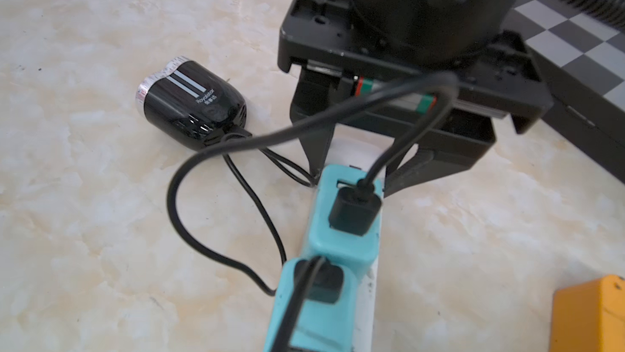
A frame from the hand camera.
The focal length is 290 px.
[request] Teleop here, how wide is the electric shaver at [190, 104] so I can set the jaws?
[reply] 2.6 in
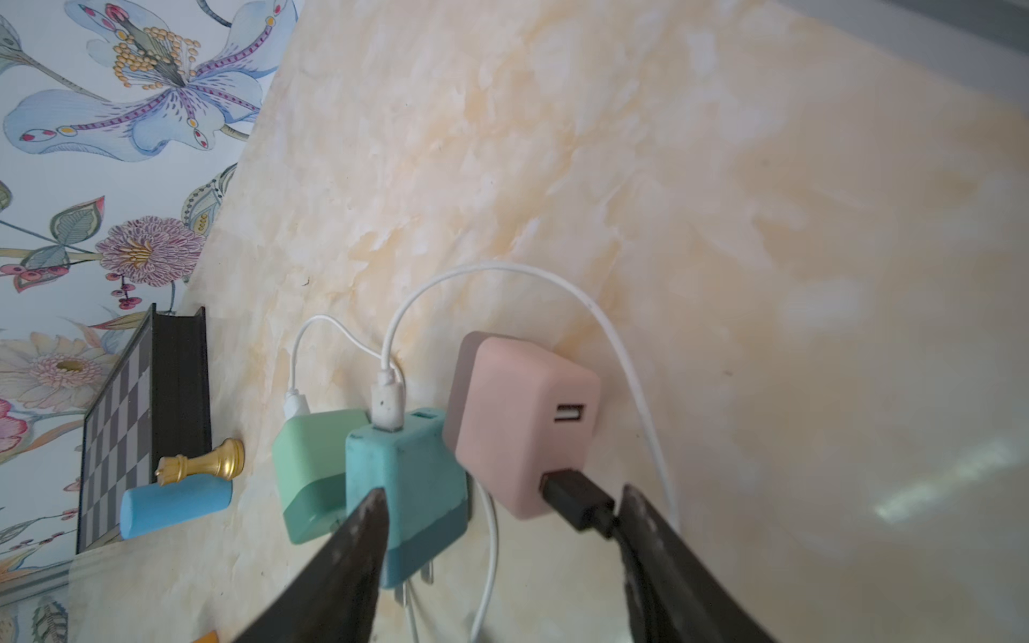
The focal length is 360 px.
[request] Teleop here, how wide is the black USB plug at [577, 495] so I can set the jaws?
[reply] 0.4 in
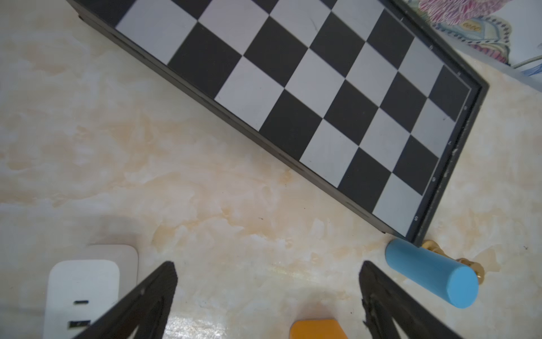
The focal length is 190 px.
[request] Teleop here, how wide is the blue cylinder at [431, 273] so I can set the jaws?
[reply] 1.1 in
